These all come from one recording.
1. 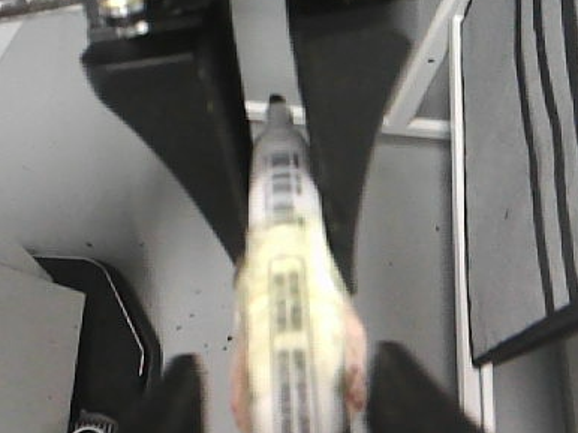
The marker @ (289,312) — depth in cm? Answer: 11.1 centimetres
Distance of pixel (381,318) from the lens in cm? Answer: 113.6 centimetres
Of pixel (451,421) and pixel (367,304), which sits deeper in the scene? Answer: pixel (367,304)
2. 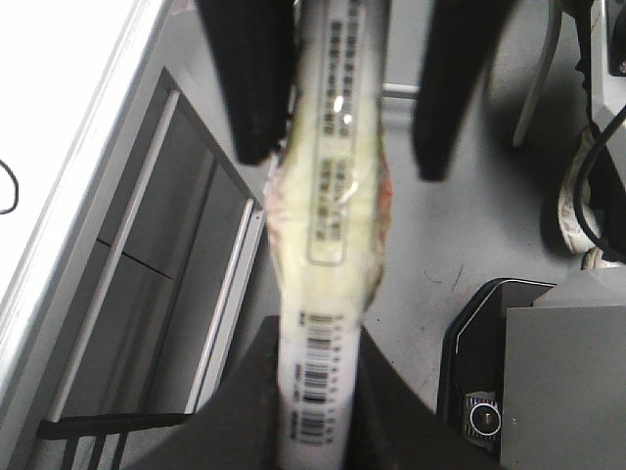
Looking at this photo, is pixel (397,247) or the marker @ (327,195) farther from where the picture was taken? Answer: pixel (397,247)
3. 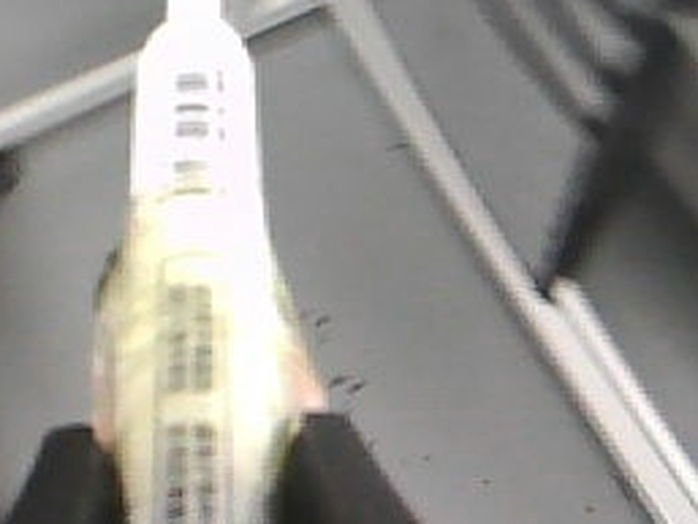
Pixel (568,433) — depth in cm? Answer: 111.8 centimetres
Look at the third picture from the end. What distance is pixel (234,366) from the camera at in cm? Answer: 10.6 centimetres
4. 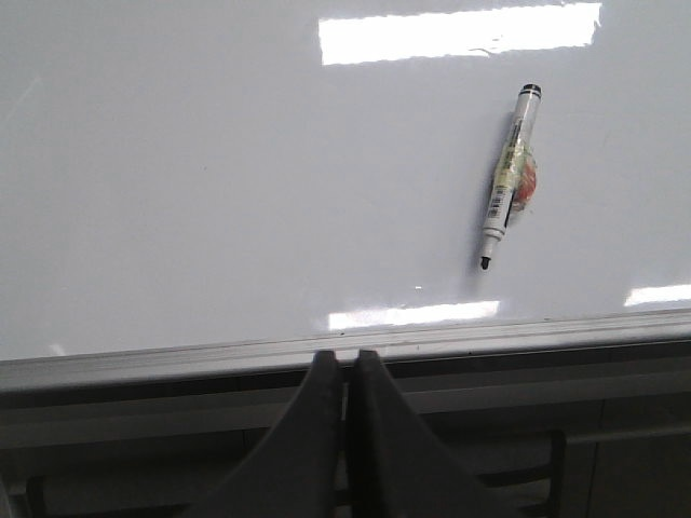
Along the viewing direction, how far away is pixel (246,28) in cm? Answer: 39.2 centimetres
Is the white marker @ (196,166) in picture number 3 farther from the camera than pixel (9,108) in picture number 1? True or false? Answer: false
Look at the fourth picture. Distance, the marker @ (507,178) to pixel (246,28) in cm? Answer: 21.6 centimetres
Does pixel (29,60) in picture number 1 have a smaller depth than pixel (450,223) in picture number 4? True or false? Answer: false
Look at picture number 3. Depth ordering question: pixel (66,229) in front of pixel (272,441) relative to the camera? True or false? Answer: false
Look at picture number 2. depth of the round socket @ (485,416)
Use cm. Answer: 75.9 centimetres
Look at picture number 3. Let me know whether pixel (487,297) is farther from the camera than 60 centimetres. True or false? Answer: true
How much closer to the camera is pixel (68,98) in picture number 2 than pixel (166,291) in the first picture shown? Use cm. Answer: 84.9 centimetres
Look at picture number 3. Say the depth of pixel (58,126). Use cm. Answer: 120.6 centimetres
